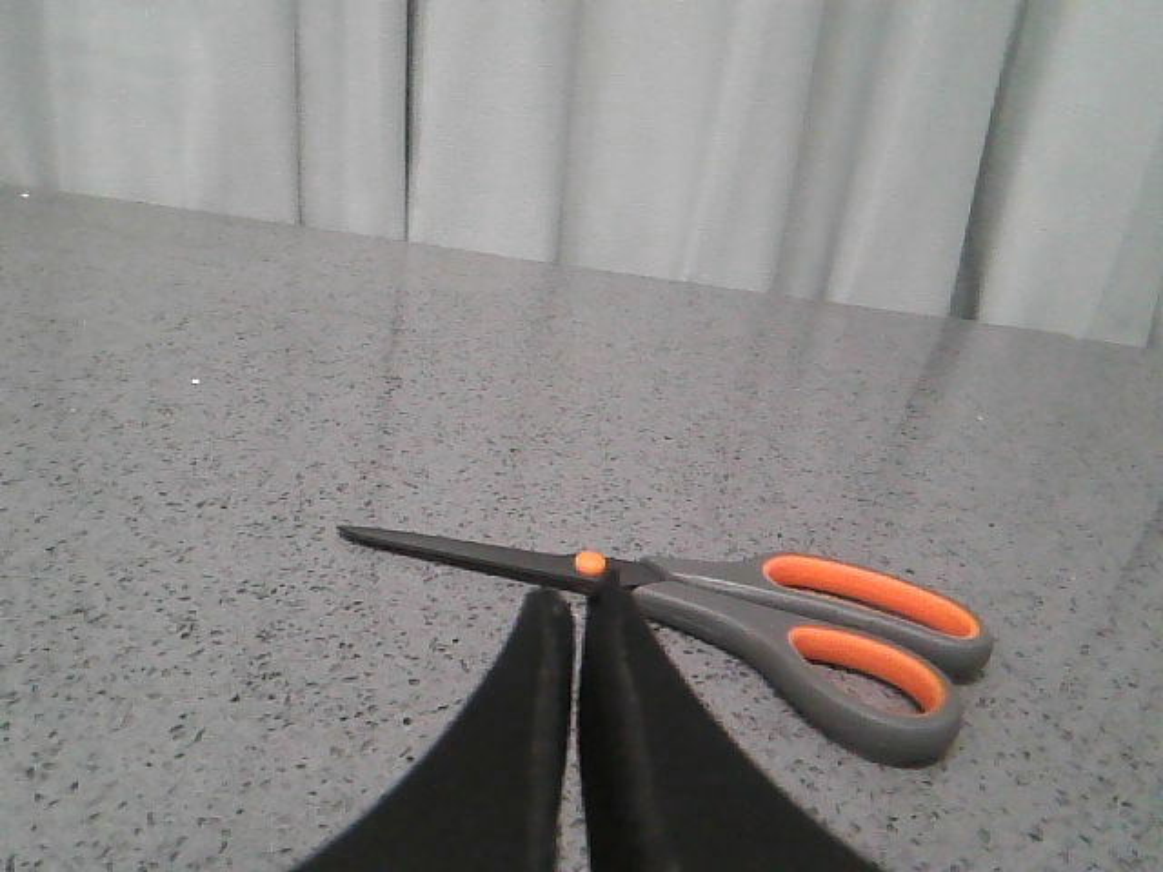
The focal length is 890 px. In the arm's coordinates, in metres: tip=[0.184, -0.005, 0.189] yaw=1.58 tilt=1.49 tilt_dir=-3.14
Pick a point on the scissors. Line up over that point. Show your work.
Scissors: at (727, 609)
Where the gripper would land: below the picture
Error right in the picture ≈ 0.058 m
Error up in the picture ≈ 0.123 m
Picture right, in the arm's axes = (cos(yaw), sin(yaw)) = (cos(1.58), sin(1.58)) = (-0.009, 1.000)
Picture up, in the arm's axes = (-sin(yaw), cos(yaw)) = (-1.000, -0.009)
Move = error right × picture right + error up × picture up = 0.058 × (-0.009, 1.000) + 0.123 × (-1.000, -0.009) = (-0.124, 0.057) m
Goal = tip + move = (0.184, -0.005) + (-0.124, 0.057) = (0.060, 0.052) m
Length of the move = √((-0.124)² + 0.057²) = 0.136 m
Lined up already (within 0.02 m)? 0.136 ≥ 0.02, so no
